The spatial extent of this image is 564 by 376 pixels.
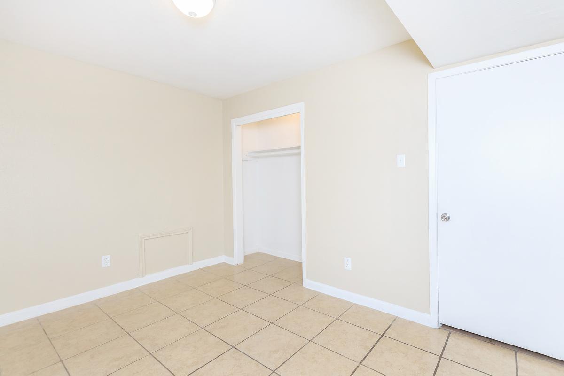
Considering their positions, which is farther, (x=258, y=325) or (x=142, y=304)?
(x=142, y=304)

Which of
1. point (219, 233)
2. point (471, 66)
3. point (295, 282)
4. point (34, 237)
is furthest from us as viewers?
point (219, 233)

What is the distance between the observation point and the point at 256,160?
444cm

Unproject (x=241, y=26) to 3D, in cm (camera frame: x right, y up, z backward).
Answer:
(-32, 127, -209)

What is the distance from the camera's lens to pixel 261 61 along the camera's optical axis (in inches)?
106

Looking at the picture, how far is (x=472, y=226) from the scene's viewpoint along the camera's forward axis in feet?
6.66

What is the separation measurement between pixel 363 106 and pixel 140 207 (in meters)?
2.74

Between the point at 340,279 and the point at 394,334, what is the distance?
2.47ft

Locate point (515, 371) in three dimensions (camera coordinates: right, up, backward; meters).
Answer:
(1.46, -1.15, -1.66)

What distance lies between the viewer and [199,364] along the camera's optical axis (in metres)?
1.78

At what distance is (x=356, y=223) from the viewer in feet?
8.64

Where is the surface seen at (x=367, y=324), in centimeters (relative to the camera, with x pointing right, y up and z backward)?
(72, -116, -225)

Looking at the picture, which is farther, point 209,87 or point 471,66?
point 209,87

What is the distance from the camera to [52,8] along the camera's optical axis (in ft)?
6.14

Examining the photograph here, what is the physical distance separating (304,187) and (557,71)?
2156mm

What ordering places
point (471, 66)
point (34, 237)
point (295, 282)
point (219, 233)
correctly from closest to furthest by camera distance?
1. point (471, 66)
2. point (34, 237)
3. point (295, 282)
4. point (219, 233)

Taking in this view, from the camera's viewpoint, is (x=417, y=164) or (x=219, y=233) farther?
(x=219, y=233)

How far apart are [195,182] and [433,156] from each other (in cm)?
290

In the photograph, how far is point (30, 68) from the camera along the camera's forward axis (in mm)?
2424

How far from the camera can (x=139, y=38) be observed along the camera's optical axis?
2.25 metres

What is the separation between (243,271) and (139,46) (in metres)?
2.81

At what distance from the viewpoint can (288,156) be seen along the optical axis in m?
4.14

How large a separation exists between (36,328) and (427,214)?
11.2 feet
